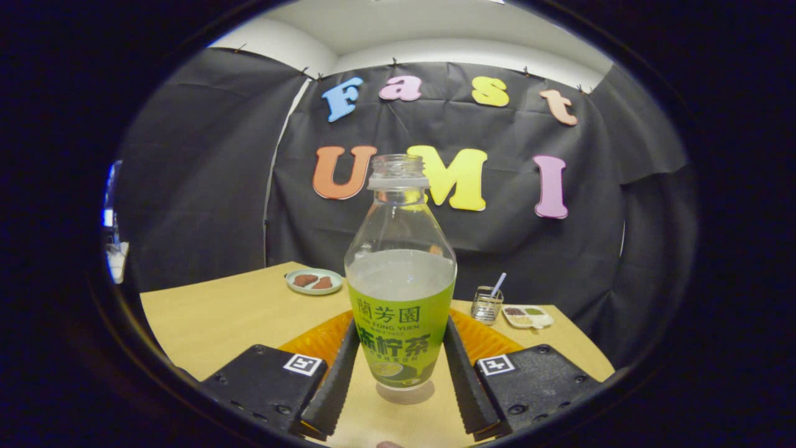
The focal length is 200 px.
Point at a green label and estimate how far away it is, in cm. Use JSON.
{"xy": [399, 325], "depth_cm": 9.4}
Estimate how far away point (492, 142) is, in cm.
72.5
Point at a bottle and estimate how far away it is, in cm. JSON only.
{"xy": [399, 262], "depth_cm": 9.4}
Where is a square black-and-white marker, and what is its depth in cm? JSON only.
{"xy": [302, 364], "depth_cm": 5.7}
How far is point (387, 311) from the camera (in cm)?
9.2
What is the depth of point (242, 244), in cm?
78.4
